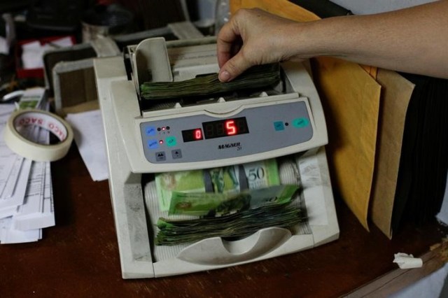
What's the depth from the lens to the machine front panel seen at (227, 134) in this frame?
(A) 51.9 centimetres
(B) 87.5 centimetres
B
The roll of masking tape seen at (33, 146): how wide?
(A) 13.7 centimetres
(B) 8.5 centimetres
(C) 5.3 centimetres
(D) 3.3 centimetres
B
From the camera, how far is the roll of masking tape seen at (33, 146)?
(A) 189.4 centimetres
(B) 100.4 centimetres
B
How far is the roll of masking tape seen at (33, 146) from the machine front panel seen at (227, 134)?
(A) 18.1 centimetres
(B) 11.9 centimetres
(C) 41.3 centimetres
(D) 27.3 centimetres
D
